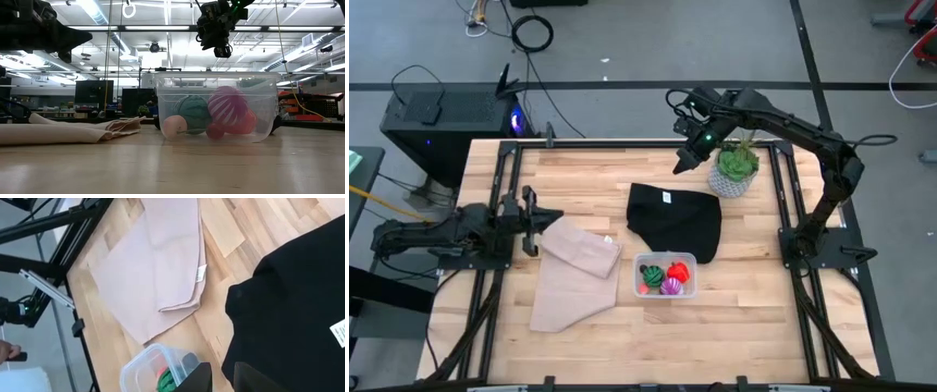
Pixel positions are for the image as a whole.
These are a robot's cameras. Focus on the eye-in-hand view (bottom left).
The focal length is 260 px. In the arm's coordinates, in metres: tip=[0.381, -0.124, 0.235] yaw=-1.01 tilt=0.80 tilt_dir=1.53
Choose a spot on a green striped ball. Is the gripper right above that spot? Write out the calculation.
Green striped ball: at (165, 382)
Where the gripper would land: (343, 355)
Offset right in the picture: about -0.224 m
Offset up in the picture: about -0.042 m
Picture right, in the arm's axes = (cos(yaw), sin(yaw)) = (cos(-1.01), sin(-1.01)) = (0.532, -0.847)
Picture up, in the arm's axes = (-sin(yaw), cos(yaw)) = (0.847, 0.532)
Move = offset right * picture right + offset up * picture up = -0.224 * (0.532, -0.847) + (-0.042) * (0.847, 0.532) = (-0.155, 0.167) m
Target = tip + move = (0.381, -0.124) + (-0.155, 0.167) = (0.226, 0.043) m
Distance to move = sqrt((-0.155)^2 + 0.167^2) = 0.228 m
Lined up (within 0.02 m)? 0.228 >= 0.02, so no
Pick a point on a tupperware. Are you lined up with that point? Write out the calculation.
Tupperware: at (139, 374)
Where the gripper would land: (343, 355)
Offset right in the picture: about -0.294 m
Offset up in the picture: about -0.038 m
Picture right, in the arm's axes = (cos(yaw), sin(yaw)) = (cos(-1.01), sin(-1.01)) = (0.532, -0.847)
Picture up, in the arm's axes = (-sin(yaw), cos(yaw)) = (0.847, 0.532)
Move = offset right * picture right + offset up * picture up = -0.294 * (0.532, -0.847) + (-0.038) * (0.847, 0.532) = (-0.189, 0.229) m
Target = tip + move = (0.381, -0.124) + (-0.189, 0.229) = (0.192, 0.105) m
Distance to move = sqrt((-0.189)^2 + 0.229^2) = 0.297 m
Lined up (within 0.02 m)? 0.297 >= 0.02, so no
